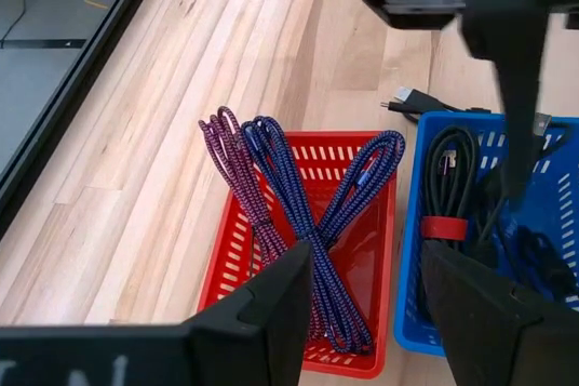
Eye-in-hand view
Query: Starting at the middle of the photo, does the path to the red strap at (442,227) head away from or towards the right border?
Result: towards
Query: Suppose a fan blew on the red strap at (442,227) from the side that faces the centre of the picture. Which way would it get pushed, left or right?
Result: right
